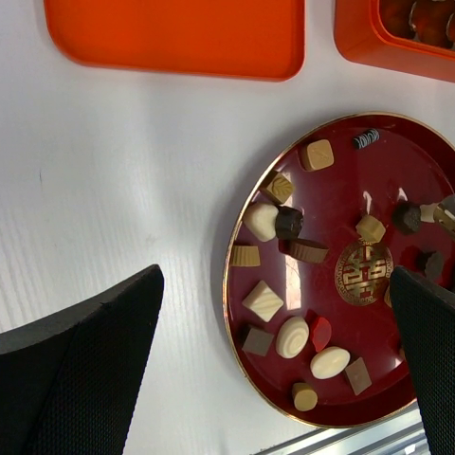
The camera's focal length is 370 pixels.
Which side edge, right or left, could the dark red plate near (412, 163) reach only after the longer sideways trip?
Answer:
left
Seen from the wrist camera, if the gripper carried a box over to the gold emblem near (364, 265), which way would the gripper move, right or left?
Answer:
right
